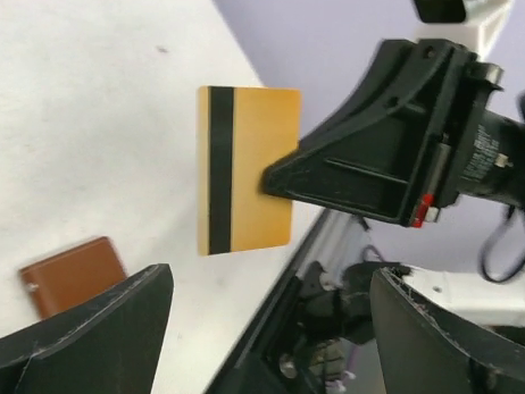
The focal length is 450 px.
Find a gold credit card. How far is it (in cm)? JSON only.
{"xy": [247, 124], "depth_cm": 21.8}
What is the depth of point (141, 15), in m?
0.54
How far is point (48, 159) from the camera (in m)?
0.38
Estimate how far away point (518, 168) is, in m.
0.28
